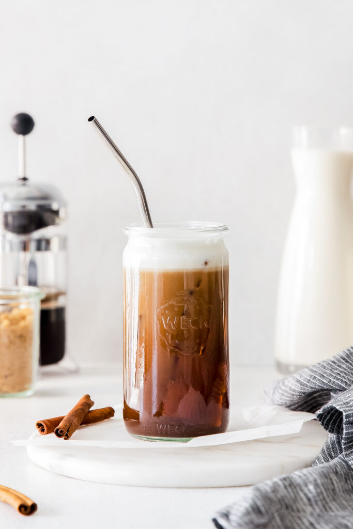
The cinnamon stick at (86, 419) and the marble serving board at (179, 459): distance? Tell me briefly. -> roughly 8.7 cm
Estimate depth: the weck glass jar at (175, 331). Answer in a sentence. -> It's roughly 59.1 cm from the lens.
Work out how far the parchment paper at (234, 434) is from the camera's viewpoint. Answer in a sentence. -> I'd say 59.8 cm.
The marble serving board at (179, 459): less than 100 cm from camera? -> yes
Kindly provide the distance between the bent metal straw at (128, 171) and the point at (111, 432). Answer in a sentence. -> I get 16.4 cm.
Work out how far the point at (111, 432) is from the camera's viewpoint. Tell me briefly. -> About 62.5 cm from the camera.
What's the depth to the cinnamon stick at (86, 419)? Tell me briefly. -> About 63.4 cm.
